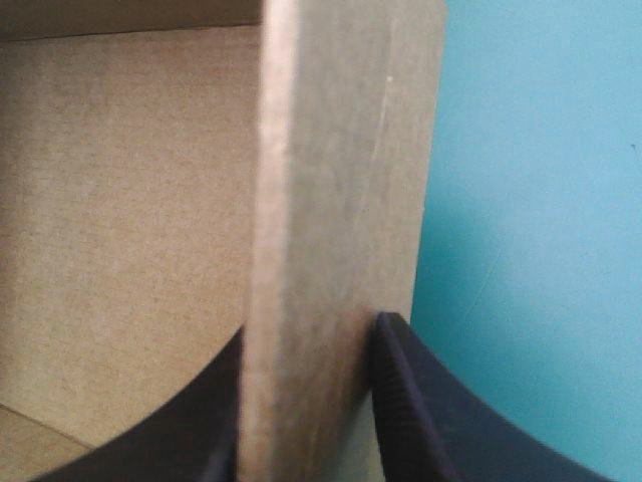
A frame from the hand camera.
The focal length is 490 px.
Determine the distance from the bare cover at (542, 201) to point (580, 106). Answer: 56 mm
Do you think point (276, 148) or point (607, 94) is closer to the camera? Answer: point (276, 148)
What's the z-distance of the bare cover at (542, 201) from the camera? Answer: 264 mm
What's the depth to point (466, 295)? Answer: 266 mm
